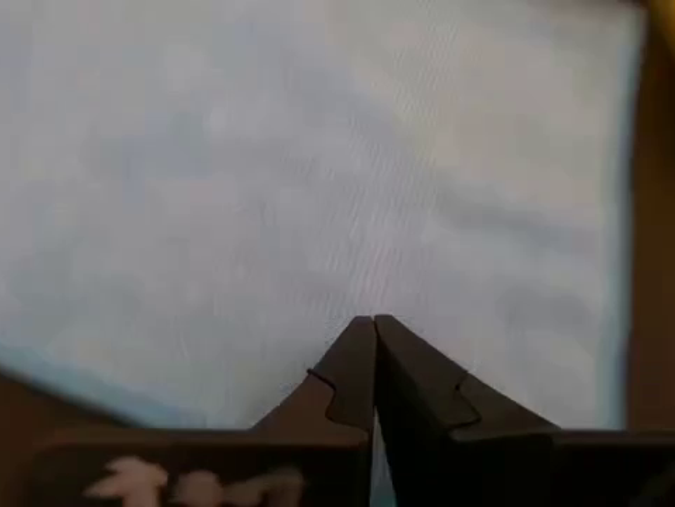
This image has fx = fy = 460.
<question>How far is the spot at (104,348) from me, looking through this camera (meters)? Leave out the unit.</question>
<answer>0.120</answer>
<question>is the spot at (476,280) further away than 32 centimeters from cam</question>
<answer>no</answer>
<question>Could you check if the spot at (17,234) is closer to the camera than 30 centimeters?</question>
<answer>yes</answer>
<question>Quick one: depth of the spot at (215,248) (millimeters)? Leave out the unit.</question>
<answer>135</answer>
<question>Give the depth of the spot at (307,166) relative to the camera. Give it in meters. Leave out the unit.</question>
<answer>0.149</answer>
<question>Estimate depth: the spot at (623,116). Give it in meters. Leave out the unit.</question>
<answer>0.171</answer>
